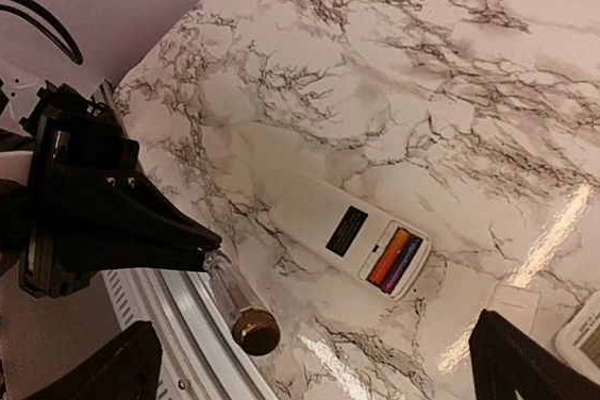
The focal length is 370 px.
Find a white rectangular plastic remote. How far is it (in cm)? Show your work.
Location: (344, 229)
Opposite edges: (330, 263), (369, 205)
Size in the image = sqrt((369 - 330)**2 + (263 - 205)**2) = 70 px
Actual size ~ 5.2 cm
Depth = focal length * actual size / size in the image = 370 * 5.2 / 70 = 27.5 cm
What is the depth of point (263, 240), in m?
0.318
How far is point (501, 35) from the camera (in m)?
0.304
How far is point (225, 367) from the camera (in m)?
0.275
